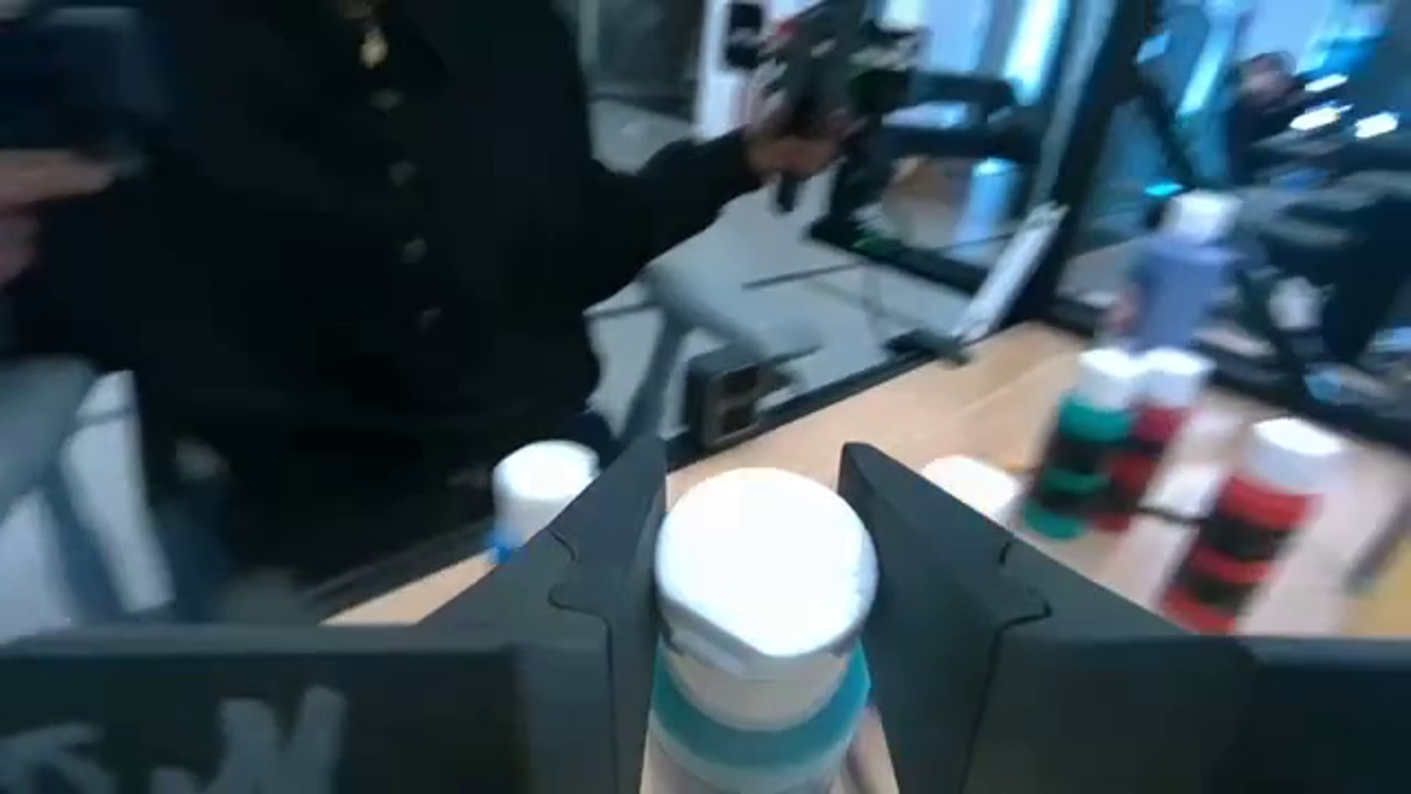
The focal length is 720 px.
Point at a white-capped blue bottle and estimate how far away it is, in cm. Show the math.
Position in the image: (1187, 254)
Edges: (1141, 249), (1218, 292)
Span in pixels = √((1218 - 1141)² + (292 - 249)²) = 88 px
Physical span ≈ 5.0 cm
Distance from the camera = focal length · physical span / span in pixels = 720 · 5.0 / 88 = 40.9 cm
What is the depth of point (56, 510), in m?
0.56
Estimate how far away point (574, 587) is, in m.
0.06
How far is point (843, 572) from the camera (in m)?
0.09
